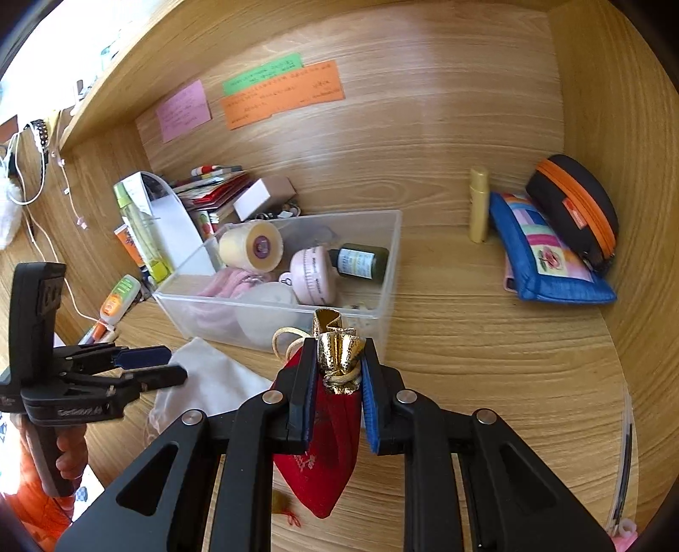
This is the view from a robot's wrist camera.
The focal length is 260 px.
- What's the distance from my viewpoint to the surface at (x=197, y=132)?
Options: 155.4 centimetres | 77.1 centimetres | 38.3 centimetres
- 38.3 centimetres
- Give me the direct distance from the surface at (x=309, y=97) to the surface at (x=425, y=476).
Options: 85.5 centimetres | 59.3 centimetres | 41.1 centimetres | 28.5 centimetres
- 41.1 centimetres
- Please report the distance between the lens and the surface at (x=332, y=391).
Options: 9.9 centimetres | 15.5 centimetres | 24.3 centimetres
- 9.9 centimetres
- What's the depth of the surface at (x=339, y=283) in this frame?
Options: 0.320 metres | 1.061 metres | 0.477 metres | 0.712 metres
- 0.320 metres
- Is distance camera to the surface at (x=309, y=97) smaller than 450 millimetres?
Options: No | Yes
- Yes
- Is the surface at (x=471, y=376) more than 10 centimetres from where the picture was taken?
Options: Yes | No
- Yes
